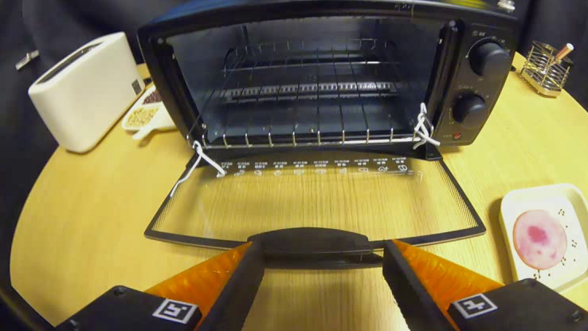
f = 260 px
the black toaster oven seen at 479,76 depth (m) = 0.189
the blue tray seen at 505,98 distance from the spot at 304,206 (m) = No blue tray in view.
